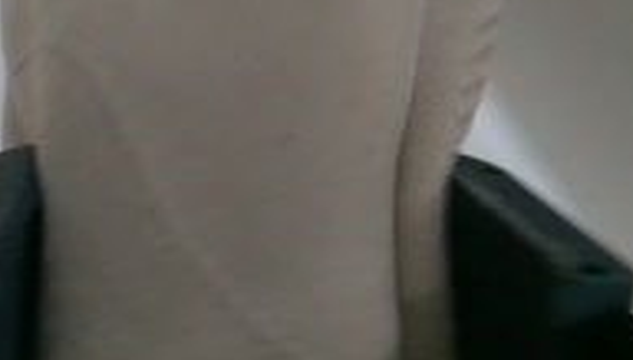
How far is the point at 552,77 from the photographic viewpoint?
0.636 ft

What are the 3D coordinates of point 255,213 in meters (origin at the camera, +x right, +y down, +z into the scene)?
(-0.008, 0.004, 0.094)

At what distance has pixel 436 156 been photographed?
0.108 metres

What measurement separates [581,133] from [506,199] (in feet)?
0.350

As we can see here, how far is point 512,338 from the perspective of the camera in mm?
88

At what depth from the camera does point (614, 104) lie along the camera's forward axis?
0.625 feet

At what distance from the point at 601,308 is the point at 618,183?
11.9 cm

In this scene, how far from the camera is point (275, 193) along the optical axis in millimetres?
95

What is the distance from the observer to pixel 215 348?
8.8cm

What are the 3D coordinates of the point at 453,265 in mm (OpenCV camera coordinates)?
(17, 11, 101)

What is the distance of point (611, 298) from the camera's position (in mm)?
81

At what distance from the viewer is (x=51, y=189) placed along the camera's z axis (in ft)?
0.308

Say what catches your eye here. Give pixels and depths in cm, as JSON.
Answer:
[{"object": "beige cloth", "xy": [245, 193], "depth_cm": 9.5}]

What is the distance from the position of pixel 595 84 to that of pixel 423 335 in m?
0.116
